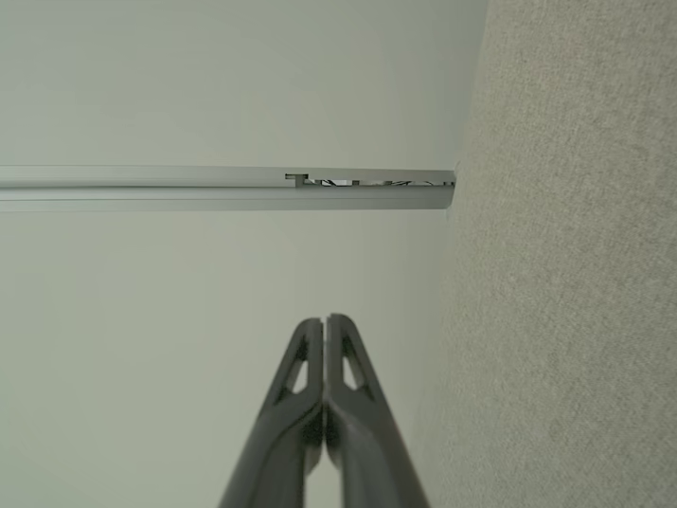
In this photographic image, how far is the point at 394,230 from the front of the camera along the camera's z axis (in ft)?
2.489

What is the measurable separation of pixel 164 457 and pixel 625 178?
942 mm

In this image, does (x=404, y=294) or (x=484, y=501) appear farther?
(x=404, y=294)

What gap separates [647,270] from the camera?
7.37 inches

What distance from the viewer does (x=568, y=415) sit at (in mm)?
229

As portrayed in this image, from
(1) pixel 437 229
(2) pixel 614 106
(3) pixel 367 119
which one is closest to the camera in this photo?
(2) pixel 614 106

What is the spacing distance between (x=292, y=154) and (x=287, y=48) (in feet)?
0.460

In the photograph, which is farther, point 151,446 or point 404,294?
point 151,446

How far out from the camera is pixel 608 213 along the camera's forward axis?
216 millimetres

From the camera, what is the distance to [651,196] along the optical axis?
189 mm

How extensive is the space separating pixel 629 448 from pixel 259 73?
2.014ft

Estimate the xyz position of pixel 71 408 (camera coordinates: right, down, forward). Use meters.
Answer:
(-0.502, 0.290, 0.831)

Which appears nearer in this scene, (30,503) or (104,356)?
(104,356)

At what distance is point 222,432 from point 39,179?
0.547 metres

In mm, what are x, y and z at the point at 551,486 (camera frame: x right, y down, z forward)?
(111, 122, 239)

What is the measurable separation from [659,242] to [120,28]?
66.7cm

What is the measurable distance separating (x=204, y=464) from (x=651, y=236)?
0.929 metres

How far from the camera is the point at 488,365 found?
33.5 cm

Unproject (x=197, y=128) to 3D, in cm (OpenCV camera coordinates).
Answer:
(-20.3, -17.9, 67.4)

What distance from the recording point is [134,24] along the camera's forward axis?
0.620 m

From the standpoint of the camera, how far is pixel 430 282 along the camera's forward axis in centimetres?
79.2

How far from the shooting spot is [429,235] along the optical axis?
30.17 inches

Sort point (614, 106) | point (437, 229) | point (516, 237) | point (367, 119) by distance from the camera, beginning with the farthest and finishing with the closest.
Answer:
point (437, 229), point (367, 119), point (516, 237), point (614, 106)
